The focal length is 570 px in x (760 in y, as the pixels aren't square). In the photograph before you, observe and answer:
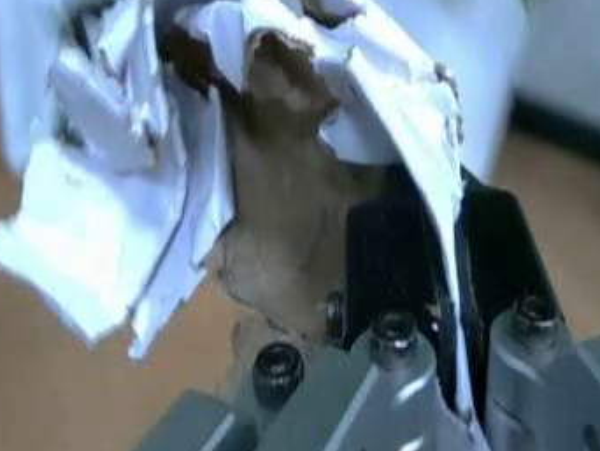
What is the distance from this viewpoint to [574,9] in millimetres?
920

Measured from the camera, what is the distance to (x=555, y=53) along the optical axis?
0.962m

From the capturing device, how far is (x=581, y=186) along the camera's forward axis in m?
0.943

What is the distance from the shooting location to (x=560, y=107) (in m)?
0.995

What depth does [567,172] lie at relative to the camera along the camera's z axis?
970 millimetres

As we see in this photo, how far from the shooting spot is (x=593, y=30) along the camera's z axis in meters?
0.918

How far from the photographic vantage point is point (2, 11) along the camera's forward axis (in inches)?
27.33

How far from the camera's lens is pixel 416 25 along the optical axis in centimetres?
51.6

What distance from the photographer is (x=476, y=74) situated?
53.7cm
